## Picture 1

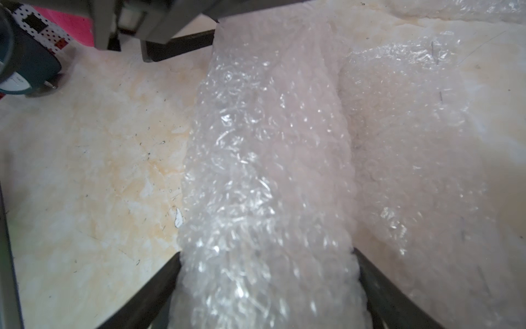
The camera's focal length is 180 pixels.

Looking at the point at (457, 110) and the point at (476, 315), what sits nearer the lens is the point at (476, 315).
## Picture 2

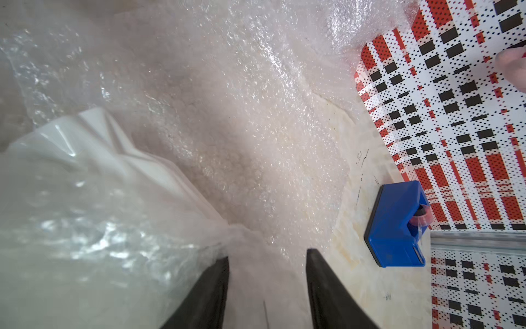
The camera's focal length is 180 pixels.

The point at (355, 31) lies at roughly 36.6 cm from the camera.
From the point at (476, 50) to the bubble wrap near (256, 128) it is 45.7 cm.
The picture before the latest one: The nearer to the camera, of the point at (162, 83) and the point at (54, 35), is the point at (162, 83).
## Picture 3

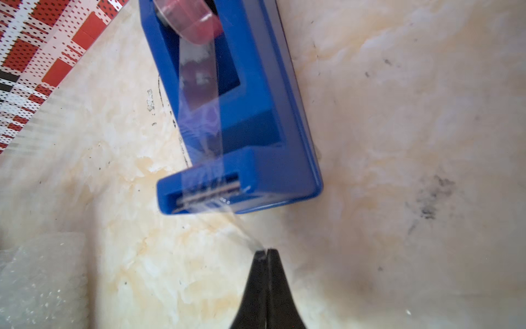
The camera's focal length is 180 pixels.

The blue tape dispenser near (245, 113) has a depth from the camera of 7.7 cm.
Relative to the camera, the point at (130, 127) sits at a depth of 20.3 cm.
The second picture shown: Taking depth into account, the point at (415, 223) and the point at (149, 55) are 43.0 cm apart.
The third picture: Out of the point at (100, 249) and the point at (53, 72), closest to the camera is the point at (100, 249).
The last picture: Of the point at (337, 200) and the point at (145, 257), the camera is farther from the point at (145, 257).
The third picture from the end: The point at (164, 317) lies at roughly 7.9 cm from the camera.
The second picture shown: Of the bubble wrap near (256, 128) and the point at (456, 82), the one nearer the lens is the bubble wrap near (256, 128).
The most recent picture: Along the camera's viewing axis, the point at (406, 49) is 9.8 cm out.
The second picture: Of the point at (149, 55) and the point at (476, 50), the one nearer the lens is the point at (149, 55).
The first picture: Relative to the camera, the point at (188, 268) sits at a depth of 7.6 cm.
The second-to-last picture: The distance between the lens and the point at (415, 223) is 31.2 cm.
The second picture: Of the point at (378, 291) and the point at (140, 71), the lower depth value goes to the point at (140, 71).
